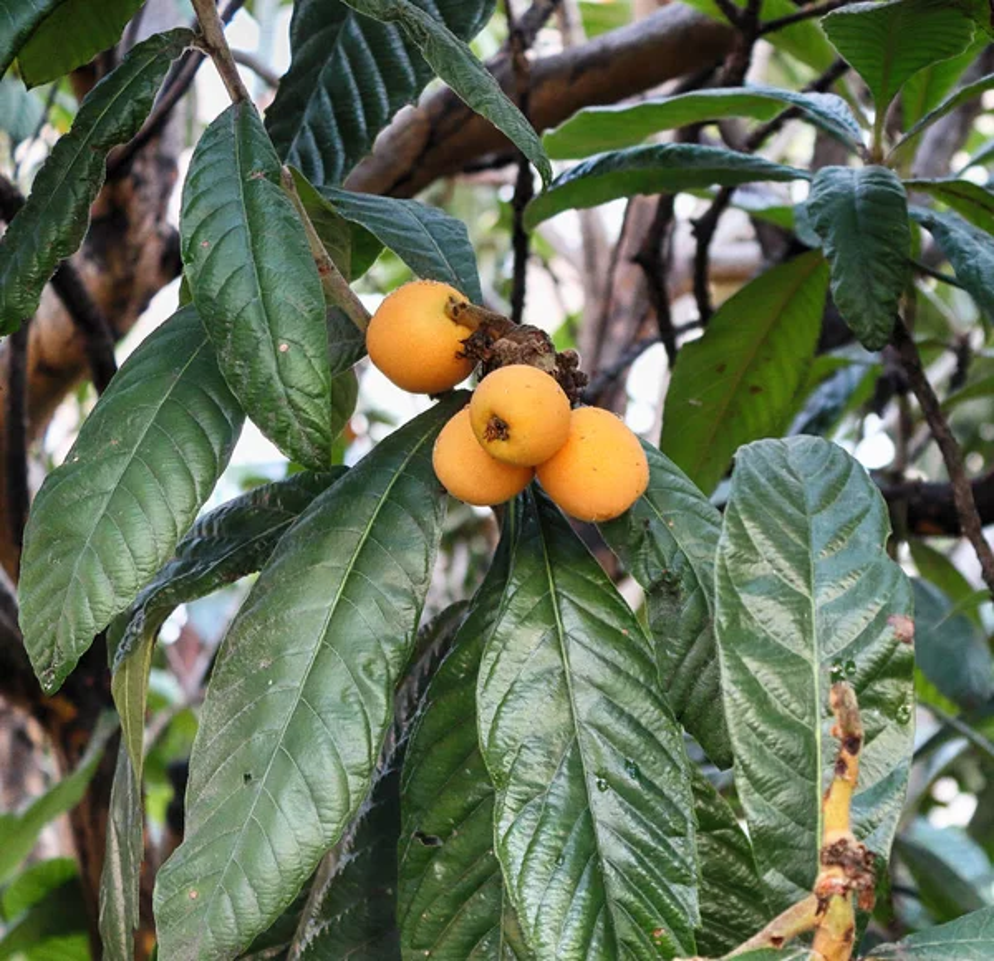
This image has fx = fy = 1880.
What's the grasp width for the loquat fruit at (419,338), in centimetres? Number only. 3.6
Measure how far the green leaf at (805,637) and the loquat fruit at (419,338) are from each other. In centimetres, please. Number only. 15.2
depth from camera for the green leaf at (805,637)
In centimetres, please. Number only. 57.5
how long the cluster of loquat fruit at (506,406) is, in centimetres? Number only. 9.9
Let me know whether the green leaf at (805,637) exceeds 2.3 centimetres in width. yes
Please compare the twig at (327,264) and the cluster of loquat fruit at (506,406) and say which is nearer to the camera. cluster of loquat fruit
